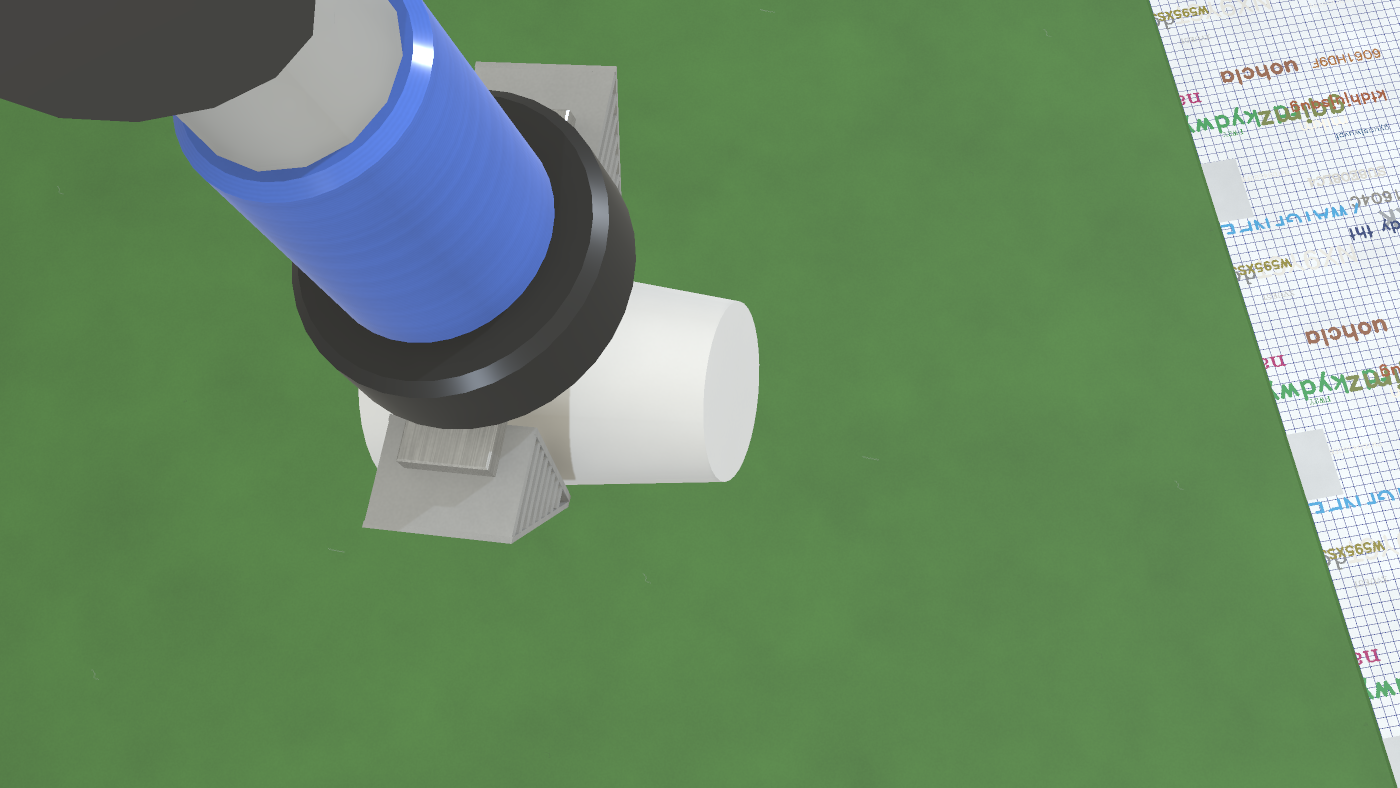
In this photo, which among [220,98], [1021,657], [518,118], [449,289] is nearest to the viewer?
[220,98]

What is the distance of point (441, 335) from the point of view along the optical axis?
475mm

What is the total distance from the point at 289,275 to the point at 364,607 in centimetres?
15.0

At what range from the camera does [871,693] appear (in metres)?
0.81

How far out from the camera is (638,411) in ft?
1.77

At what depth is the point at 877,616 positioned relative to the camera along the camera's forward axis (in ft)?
2.71

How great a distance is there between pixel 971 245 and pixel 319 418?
0.28 m

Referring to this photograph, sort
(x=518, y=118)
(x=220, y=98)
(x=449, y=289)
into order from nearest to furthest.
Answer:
(x=220, y=98) → (x=449, y=289) → (x=518, y=118)

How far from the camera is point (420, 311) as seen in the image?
0.46 meters

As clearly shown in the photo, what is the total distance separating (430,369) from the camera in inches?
18.85

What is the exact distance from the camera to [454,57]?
43.0 cm

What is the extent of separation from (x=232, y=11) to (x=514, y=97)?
156mm

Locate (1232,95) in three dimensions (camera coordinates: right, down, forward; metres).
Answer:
(0.468, -0.262, 1.868)

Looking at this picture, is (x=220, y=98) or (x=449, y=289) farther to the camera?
(x=449, y=289)

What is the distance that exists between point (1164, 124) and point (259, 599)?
0.43 meters

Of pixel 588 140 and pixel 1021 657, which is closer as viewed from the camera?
pixel 588 140

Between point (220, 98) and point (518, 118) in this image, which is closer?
point (220, 98)

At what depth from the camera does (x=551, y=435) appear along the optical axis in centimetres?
54.9

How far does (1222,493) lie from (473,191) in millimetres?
487

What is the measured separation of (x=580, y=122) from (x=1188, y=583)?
1.313 ft

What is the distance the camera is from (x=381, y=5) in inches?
16.13

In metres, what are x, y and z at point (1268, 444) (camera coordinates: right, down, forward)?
(0.229, 0.020, 0.856)

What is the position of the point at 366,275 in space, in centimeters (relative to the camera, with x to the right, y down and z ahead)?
(-7.0, -2.5, 44.5)
